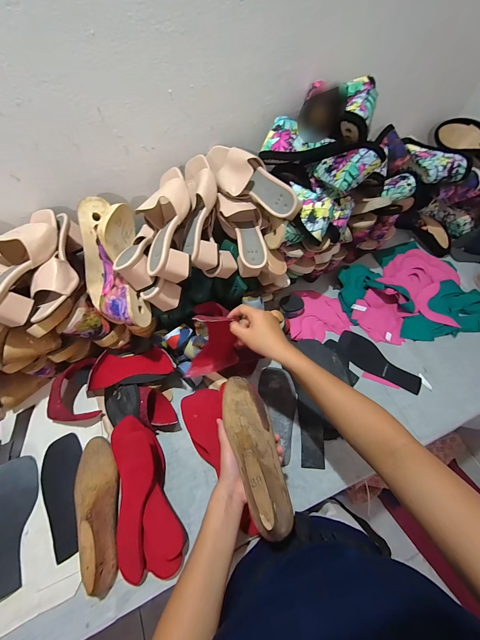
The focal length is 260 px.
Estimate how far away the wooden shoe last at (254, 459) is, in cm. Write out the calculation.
Endpoints: (233, 376), (281, 541)
Physical size ≈ 26.5 cm
Apparent size = √((281 - 233)² + (541 - 376)²) = 172 px
Distance = focal length × physical size / apparent size = 260 × 26.5 / 172 = 40.1 cm
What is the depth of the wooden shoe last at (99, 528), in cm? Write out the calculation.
Endpoints: (98, 437), (97, 598)
Physical size ≈ 28.5 cm
Apparent size = √((98 - 97)² + (598 - 437)²) = 161 px
Distance = focal length × physical size / apparent size = 260 × 28.5 / 161 = 46.0 cm
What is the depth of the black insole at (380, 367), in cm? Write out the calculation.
Endpoints: (339, 337), (420, 389)
Physical size ≈ 23.3 cm
Apparent size = √((420 - 339)² + (389 - 337)²) = 96 px
Distance = focal length × physical size / apparent size = 260 × 23.3 / 96 = 63.1 cm
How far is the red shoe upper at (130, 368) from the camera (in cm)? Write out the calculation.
Endpoints: (87, 387), (175, 365)
Physical size ≈ 19.3 cm
Apparent size = √((175 - 87)² + (387 - 365)²) = 91 px
Distance = focal length × physical size / apparent size = 260 × 19.3 / 91 = 55.1 cm
